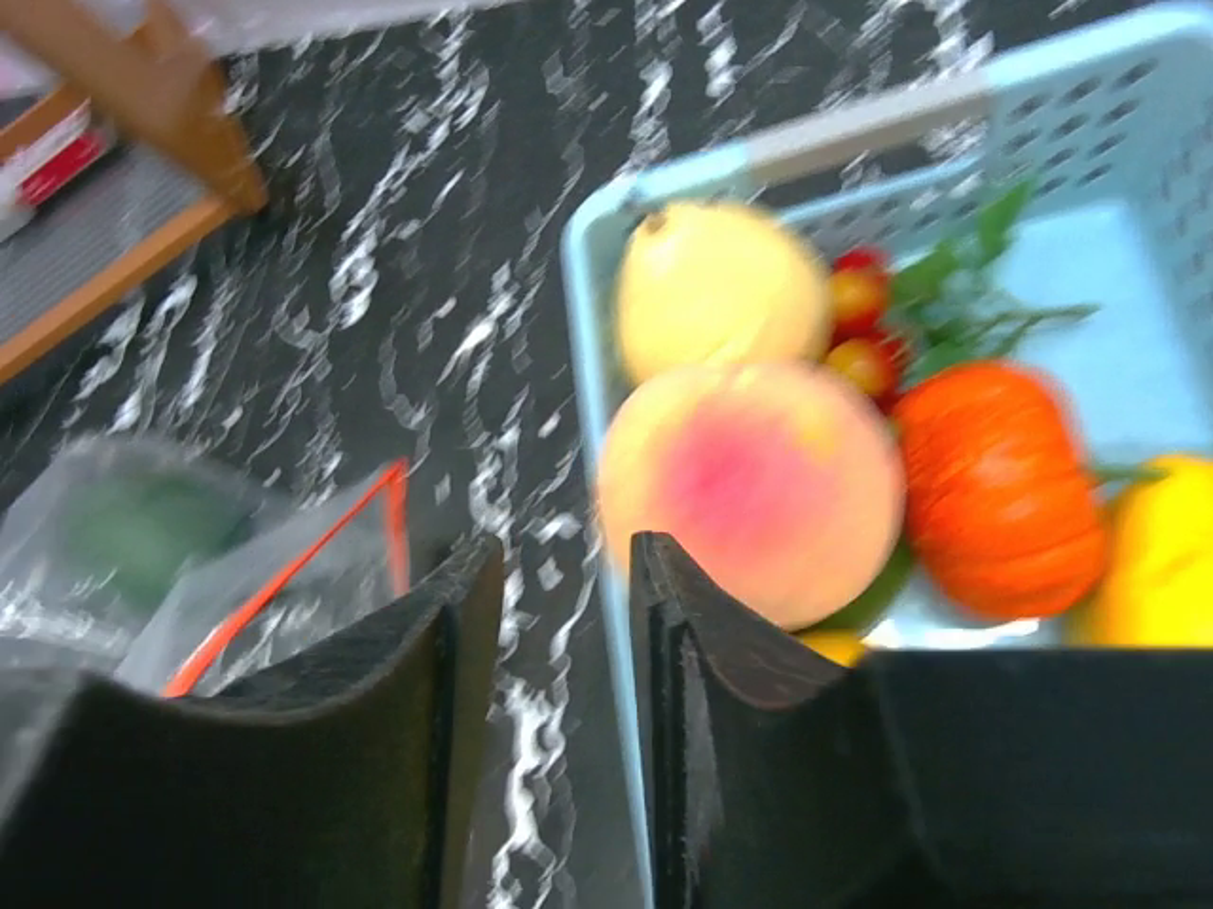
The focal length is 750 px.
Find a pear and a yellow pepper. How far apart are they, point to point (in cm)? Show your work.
Pear: at (717, 285), depth ≈ 22.8 cm
Yellow pepper: at (1151, 601), depth ≈ 19.5 cm
Difference in the image plane ≈ 14.3 cm
Depth difference = 22.8 − 19.5 = 3.3 cm
Total distance = √(difference in the image plane² + depth difference²) = √(14.3² + 3.3²) = 14.7 cm
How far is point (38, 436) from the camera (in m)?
0.450
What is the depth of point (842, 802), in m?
0.036
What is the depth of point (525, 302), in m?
0.364
